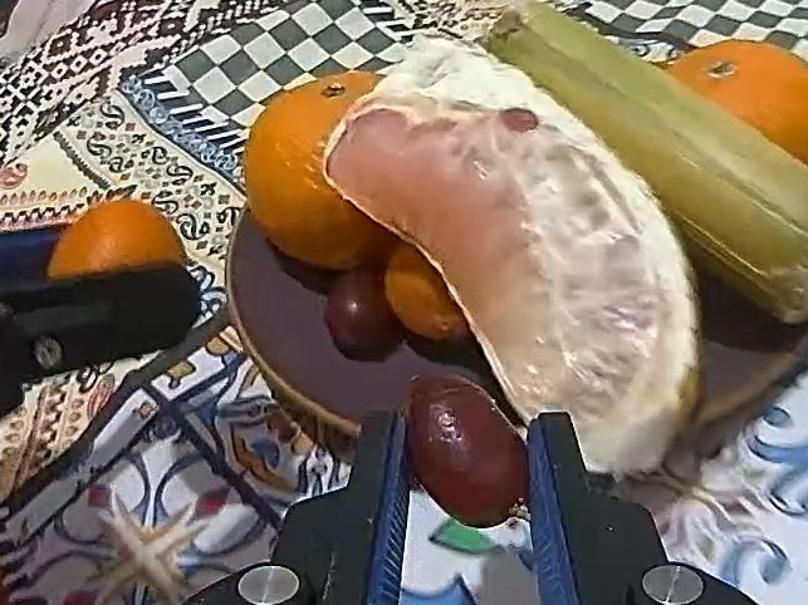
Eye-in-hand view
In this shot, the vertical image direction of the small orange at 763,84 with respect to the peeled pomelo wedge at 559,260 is up.
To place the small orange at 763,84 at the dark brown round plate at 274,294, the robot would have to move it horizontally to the left in the image.
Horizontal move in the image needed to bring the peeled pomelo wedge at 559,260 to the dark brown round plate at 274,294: left.
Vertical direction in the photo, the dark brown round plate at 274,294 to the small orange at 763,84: up.
